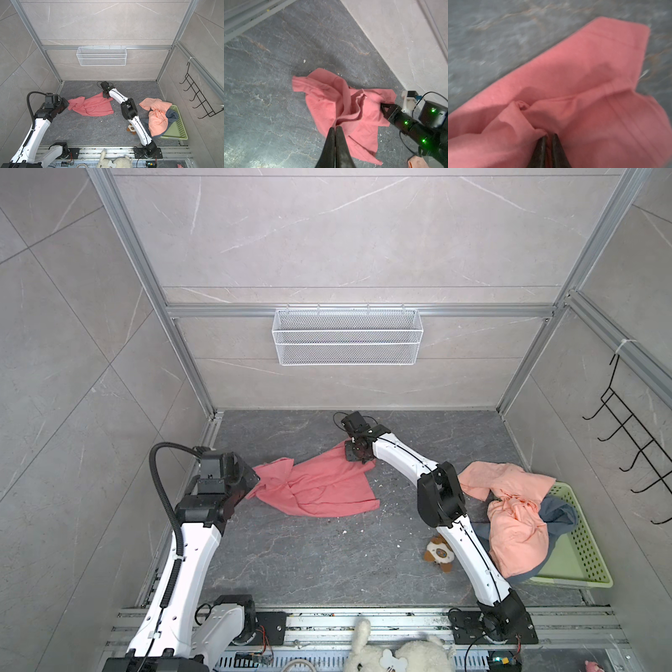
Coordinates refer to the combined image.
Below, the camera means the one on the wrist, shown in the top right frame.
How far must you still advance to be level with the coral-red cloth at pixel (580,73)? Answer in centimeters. Along the tool axis, the coral-red cloth at pixel (580,73) sits beyond the tool tip by 3.2 cm.
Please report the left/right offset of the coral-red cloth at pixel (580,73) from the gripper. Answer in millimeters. The lateral shift required before the jaws line up with the coral-red cloth at pixel (580,73) is 35 mm to the right.
